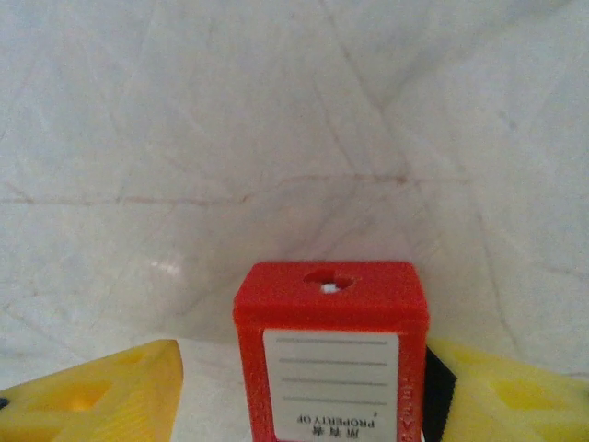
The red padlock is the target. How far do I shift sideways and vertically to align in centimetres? Just 0.7 cm right and 2.1 cm up.
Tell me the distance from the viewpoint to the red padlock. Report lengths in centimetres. Close to 7.1 cm.
